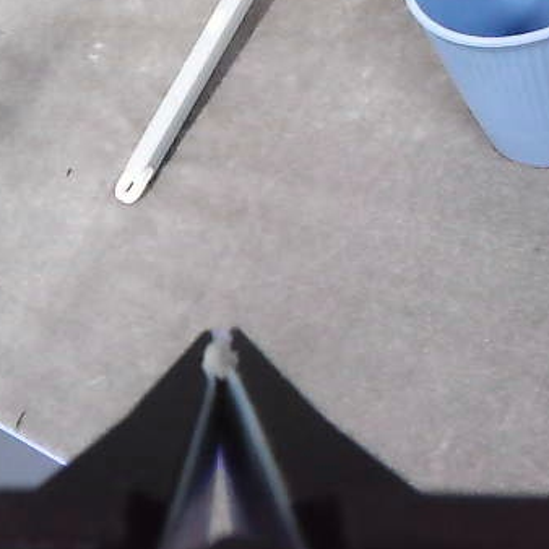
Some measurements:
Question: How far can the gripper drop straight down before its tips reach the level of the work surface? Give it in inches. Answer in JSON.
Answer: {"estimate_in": 7.7}

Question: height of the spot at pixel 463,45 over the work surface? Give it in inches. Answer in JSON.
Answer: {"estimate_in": 4.0}

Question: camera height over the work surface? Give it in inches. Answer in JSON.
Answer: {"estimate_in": 12.3}

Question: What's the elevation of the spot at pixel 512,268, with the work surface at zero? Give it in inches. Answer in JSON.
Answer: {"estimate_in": 0.0}

